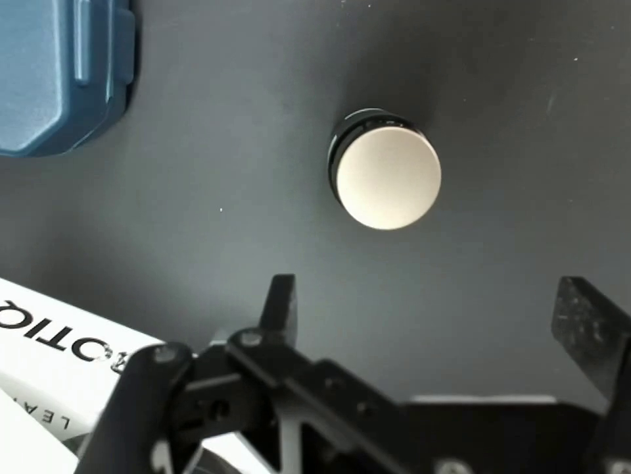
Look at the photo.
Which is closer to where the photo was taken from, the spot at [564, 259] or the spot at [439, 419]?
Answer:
The spot at [439, 419]
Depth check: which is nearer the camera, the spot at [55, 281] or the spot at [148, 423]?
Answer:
The spot at [148, 423]
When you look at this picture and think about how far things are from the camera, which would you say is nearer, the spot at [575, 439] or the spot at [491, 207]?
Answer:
The spot at [575, 439]
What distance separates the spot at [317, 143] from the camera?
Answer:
Approximately 0.359m
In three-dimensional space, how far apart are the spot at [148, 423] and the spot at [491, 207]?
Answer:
Approximately 0.333m
